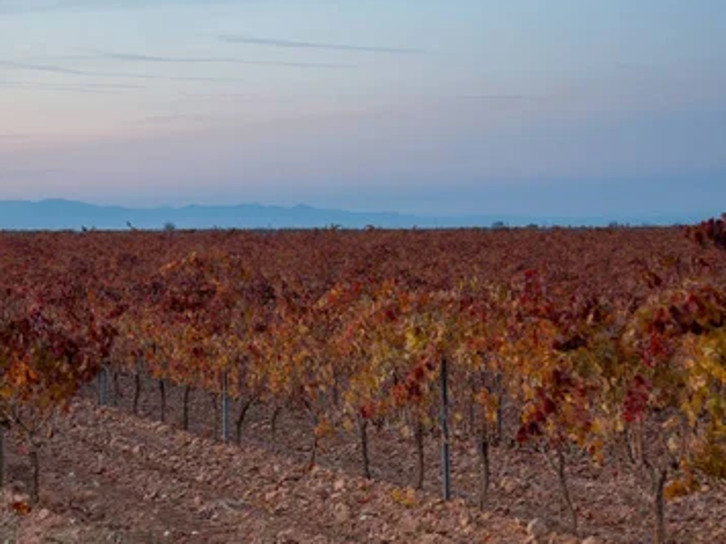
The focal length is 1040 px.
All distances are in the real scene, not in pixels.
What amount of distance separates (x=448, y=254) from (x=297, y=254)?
5.56 meters

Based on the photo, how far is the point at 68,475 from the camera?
11.2 metres

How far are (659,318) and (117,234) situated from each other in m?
59.5

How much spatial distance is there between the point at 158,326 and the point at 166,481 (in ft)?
13.3

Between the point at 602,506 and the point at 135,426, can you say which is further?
the point at 135,426

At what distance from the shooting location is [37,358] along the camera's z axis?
986 cm

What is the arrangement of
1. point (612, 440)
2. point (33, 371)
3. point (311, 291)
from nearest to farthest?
point (612, 440) → point (33, 371) → point (311, 291)

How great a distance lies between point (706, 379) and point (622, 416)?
73 cm

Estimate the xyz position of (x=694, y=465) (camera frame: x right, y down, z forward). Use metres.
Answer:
(2.21, 1.29, 6.94)

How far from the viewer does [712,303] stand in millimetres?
5857

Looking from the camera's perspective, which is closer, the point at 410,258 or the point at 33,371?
the point at 33,371

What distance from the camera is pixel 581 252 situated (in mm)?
37323

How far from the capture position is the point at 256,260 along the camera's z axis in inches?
1344

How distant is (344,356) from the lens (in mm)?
11147

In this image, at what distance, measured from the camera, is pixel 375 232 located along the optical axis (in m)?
58.4

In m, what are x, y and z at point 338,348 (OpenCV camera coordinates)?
(-0.26, 0.81, 10.94)

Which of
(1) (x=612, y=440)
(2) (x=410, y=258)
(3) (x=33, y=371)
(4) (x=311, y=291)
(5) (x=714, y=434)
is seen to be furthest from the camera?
(2) (x=410, y=258)

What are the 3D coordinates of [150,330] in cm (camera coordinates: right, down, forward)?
(-300, 82, 1471)

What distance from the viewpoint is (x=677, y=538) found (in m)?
8.60

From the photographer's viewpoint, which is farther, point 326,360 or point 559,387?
point 326,360

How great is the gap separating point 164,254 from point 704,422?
3221cm

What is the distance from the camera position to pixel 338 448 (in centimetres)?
1282

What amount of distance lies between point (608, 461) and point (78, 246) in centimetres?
3952
